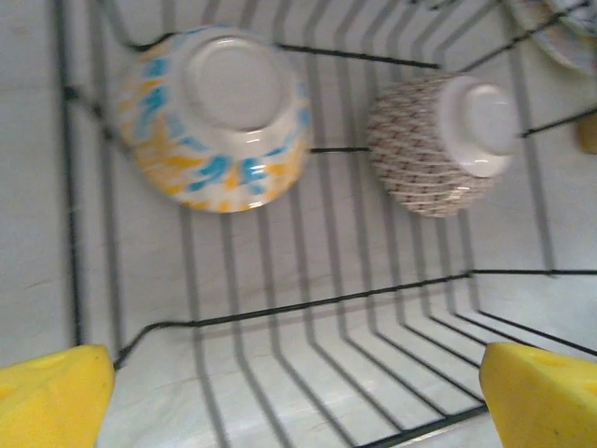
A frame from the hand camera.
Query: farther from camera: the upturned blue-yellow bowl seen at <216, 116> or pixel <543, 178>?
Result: pixel <543, 178>
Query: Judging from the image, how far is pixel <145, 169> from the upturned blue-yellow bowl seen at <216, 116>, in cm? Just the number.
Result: 6.3
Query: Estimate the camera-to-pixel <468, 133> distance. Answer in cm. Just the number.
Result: 23.9
